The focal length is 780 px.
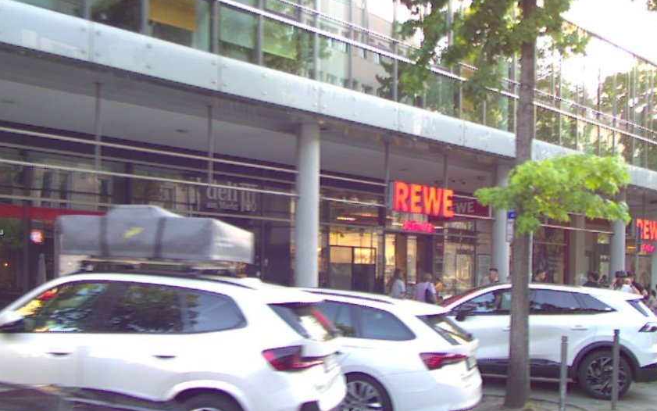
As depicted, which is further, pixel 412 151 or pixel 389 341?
pixel 412 151

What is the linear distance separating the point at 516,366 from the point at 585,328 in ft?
5.69

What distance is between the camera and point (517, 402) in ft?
33.8

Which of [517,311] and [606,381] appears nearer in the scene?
[517,311]

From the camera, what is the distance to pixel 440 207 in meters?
16.3

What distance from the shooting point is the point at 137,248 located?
647 centimetres

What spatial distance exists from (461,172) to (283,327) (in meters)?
13.8

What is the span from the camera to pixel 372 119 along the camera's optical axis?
13927 mm

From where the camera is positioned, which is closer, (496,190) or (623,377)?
(496,190)

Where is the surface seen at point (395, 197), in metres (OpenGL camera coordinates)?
(1.24, 0.13, -15.16)

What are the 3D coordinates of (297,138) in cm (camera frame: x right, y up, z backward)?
(-57, 111, -1376)

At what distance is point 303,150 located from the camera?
13.4 m

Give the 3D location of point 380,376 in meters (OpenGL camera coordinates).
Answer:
(0.52, -1.70, -8.03)

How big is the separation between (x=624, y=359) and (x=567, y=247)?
16193 millimetres

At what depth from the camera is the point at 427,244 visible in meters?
21.6

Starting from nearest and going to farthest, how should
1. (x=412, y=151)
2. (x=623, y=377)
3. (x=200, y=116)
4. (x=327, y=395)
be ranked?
(x=327, y=395)
(x=623, y=377)
(x=200, y=116)
(x=412, y=151)

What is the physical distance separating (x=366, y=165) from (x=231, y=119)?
579 centimetres

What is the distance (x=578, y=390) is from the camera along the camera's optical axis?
1178cm

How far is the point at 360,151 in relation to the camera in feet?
53.4

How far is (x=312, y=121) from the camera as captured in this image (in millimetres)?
13446

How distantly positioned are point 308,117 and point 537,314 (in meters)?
4.80

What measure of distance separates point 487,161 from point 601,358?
24.0 ft

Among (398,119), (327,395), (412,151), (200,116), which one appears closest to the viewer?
(327,395)
